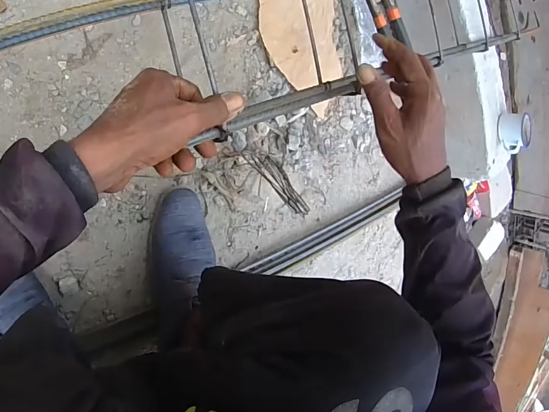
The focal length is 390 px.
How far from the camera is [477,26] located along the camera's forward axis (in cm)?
67.2

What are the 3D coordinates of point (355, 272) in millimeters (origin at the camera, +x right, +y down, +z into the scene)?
(187, 151, 870)

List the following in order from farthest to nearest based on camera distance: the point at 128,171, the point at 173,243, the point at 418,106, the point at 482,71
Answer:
the point at 482,71 > the point at 173,243 > the point at 418,106 > the point at 128,171

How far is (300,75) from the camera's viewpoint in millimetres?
691

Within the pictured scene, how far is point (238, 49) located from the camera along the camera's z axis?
614mm

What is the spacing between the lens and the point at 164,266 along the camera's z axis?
54.4 centimetres

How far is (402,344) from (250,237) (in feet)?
1.600

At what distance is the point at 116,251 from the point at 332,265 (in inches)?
17.85

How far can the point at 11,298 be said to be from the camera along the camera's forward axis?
41.9 cm

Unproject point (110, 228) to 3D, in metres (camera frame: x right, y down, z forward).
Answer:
(-0.237, 0.036, 0.535)

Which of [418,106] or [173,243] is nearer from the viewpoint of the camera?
[418,106]

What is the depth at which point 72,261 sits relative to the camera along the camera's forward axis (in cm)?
50.2

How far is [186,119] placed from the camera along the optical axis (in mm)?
258

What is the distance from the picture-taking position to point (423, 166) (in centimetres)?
33.9

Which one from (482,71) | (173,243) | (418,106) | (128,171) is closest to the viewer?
(128,171)

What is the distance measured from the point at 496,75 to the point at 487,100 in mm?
92

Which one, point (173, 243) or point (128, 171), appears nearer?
point (128, 171)

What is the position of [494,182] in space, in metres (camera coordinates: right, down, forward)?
(0.727, -0.057, 1.128)

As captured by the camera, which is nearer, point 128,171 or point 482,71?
point 128,171

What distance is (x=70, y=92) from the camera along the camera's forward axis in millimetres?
466

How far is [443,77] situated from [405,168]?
21.41 inches

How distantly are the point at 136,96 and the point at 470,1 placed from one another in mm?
731

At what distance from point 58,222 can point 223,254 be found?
45.5cm
